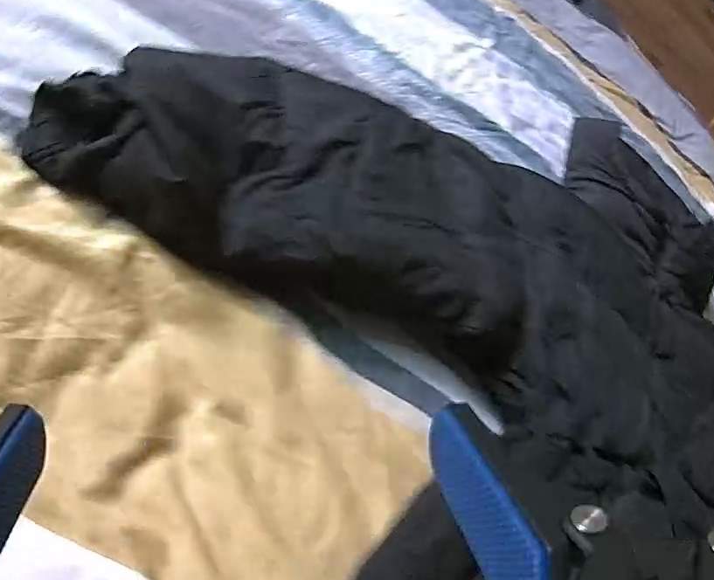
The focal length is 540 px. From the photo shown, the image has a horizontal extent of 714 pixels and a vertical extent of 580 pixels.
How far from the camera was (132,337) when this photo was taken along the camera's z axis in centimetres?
25.4

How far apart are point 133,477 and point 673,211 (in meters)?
0.72

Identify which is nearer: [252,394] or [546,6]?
[252,394]

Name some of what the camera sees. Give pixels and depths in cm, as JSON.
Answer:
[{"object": "sleeve cuff", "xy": [77, 115], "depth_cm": 27.8}]

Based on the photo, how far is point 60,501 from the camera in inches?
7.67

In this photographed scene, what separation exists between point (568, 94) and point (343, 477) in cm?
97.7

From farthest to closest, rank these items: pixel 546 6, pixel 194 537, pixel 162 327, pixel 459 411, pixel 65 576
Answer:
pixel 546 6, pixel 162 327, pixel 194 537, pixel 65 576, pixel 459 411

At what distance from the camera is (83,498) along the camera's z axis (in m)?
0.20

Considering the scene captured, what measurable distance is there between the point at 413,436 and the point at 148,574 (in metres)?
0.17

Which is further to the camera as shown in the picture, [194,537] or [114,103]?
[114,103]

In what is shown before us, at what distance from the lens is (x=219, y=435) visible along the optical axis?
0.841 feet

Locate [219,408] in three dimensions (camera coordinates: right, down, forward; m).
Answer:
(-0.068, 0.061, 0.263)

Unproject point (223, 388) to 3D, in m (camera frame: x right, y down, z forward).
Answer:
(-0.068, 0.051, 0.269)

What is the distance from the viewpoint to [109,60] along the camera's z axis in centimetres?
33.8

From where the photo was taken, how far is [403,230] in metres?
0.33

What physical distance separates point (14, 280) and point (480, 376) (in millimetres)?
302

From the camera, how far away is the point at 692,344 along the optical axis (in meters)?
0.56

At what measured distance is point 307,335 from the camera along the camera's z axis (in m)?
0.31
